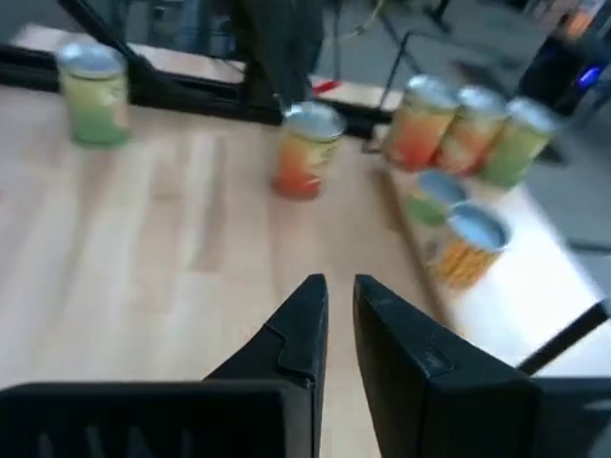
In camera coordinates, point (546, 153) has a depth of two thousand six hundred ninety-six millimetres.
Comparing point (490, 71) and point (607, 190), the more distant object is point (490, 71).
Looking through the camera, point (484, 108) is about four hundred ninety-one millimetres away.
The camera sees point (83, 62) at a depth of four hundred forty millimetres.
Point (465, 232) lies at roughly three hundred eighty-eight millimetres from the camera.
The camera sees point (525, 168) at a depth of five hundred thirty-five millimetres.
